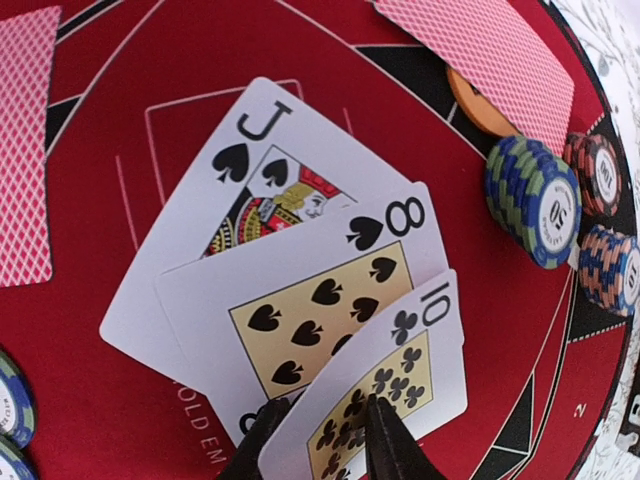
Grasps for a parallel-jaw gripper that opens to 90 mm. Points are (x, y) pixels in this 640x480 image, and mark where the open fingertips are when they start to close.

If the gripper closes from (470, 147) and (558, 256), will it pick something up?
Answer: Yes

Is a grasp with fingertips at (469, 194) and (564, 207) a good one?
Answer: Yes

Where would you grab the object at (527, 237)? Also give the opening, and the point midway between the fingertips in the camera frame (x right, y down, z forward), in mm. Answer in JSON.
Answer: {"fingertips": [[493, 290], [534, 124]], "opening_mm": 73, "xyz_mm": [76, -15, 116]}

